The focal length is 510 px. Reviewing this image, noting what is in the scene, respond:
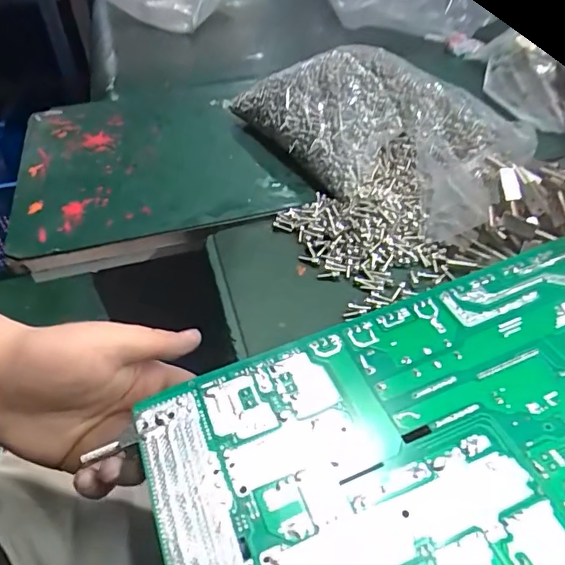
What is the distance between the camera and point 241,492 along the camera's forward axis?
0.252 metres

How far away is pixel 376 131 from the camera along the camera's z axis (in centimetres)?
47.1

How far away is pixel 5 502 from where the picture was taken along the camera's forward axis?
0.374 m

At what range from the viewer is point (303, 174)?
48.6 cm

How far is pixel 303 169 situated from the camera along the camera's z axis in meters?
0.486

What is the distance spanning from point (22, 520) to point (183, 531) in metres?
0.191

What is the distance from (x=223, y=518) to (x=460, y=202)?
30.1 cm

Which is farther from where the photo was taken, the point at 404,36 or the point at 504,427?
the point at 404,36

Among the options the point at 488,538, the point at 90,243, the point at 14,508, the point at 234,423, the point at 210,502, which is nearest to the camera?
the point at 488,538

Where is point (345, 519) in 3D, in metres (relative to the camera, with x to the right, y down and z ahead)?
(0.029, 0.110, 0.235)

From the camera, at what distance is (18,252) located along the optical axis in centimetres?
44.2

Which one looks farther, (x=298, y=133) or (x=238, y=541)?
(x=298, y=133)

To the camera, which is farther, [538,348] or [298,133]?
[298,133]

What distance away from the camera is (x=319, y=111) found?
478 mm

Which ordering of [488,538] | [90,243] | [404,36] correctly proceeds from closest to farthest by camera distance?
[488,538] → [90,243] → [404,36]

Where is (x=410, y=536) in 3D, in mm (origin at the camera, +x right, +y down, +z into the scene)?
(58, 115, 229)

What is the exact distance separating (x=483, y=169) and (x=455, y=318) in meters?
0.180

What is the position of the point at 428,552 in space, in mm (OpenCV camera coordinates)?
(64, 119, 223)

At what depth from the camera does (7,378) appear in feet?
0.926

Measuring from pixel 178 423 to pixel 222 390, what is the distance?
3.0cm

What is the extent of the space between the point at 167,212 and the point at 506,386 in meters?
0.332

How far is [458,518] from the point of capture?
0.758 feet

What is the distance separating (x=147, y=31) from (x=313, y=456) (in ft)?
2.719
